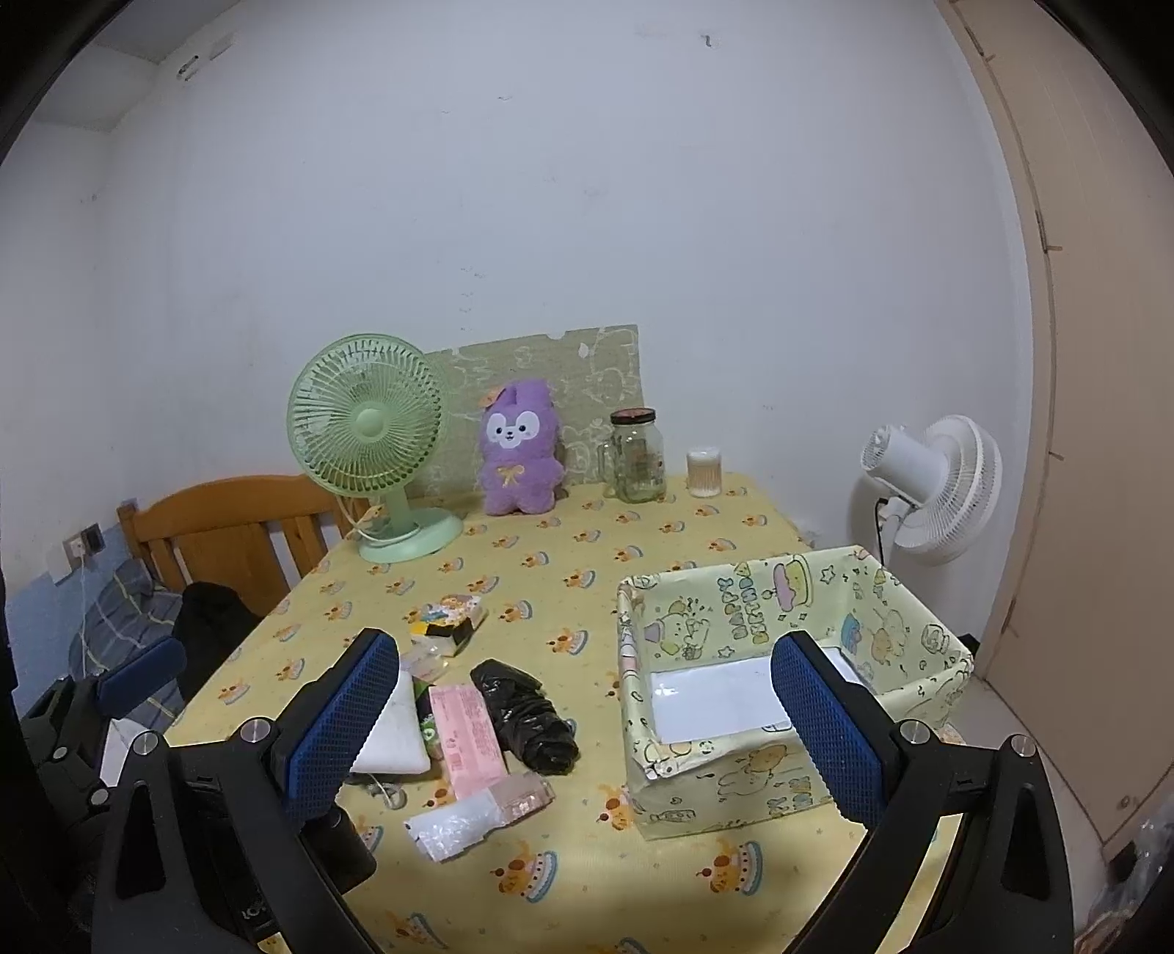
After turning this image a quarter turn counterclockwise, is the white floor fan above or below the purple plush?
above

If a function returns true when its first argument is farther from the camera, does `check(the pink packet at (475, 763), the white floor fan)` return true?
no

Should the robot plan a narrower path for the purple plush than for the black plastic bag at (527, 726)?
no

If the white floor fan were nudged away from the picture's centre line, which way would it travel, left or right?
right

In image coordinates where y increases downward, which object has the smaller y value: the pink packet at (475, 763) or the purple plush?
the purple plush

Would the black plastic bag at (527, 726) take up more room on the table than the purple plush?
no

